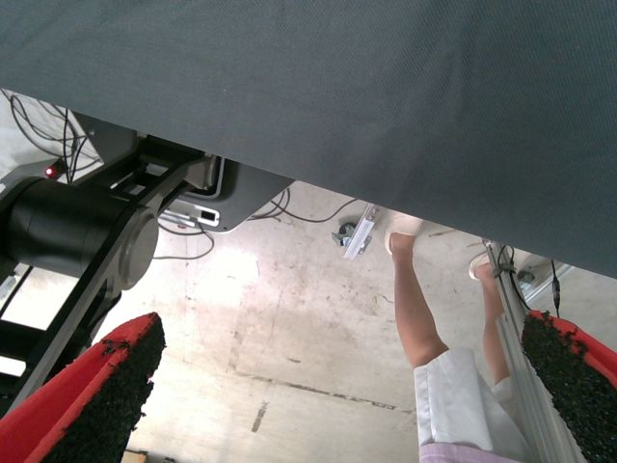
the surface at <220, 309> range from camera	190 cm.
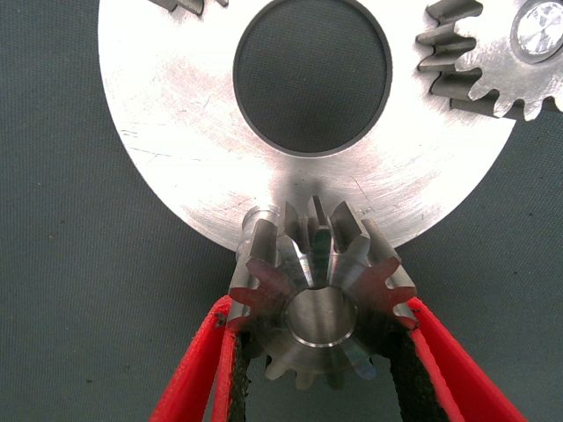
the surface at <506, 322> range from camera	15 cm.
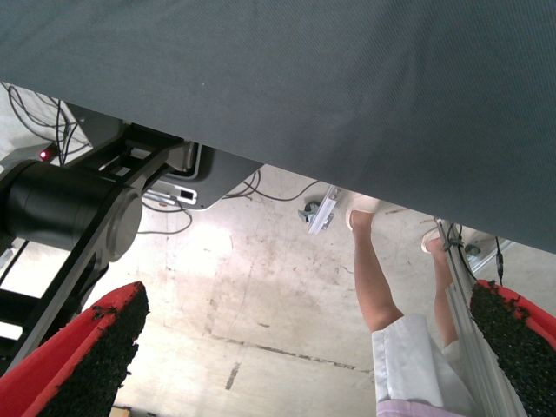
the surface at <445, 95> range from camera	18 cm.
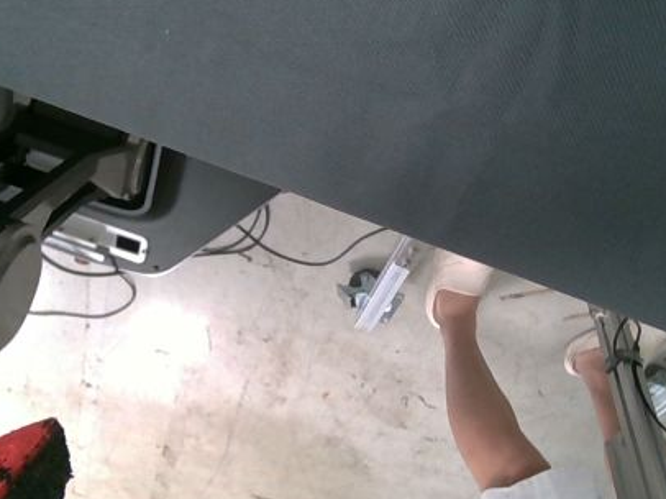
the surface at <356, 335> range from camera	156 cm.
